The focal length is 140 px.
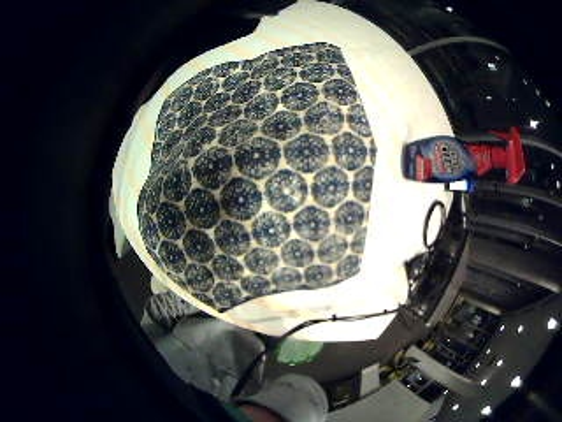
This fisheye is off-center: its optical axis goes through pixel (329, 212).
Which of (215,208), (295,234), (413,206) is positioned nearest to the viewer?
(215,208)

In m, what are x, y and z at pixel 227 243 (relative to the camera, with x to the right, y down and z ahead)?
(-0.122, 0.037, 0.141)

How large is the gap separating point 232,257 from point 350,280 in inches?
7.51

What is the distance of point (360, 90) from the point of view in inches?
6.95

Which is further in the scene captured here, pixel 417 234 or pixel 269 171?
pixel 417 234

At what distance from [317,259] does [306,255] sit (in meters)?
0.02

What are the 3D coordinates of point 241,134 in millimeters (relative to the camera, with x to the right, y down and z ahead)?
(-97, -86, 124)

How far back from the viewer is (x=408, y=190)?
0.834ft

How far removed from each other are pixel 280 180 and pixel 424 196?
31.0 centimetres

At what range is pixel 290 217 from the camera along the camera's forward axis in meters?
0.17

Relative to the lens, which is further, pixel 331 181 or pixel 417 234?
pixel 417 234

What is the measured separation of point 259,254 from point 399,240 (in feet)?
0.82

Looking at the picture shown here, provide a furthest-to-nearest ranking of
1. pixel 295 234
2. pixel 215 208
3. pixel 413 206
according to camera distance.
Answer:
pixel 413 206 → pixel 295 234 → pixel 215 208

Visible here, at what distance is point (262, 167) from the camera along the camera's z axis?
144 mm

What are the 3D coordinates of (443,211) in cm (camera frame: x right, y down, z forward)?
(36.9, -0.3, 37.1)

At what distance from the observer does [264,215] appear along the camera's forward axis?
0.513 ft

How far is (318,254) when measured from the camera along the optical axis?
0.20 m

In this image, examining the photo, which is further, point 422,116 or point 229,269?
point 422,116

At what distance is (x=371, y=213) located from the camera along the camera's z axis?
0.698ft

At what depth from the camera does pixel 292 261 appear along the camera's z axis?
184 mm

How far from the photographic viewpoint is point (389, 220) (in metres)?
0.23

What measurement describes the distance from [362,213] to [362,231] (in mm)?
26

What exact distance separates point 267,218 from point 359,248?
0.14 metres
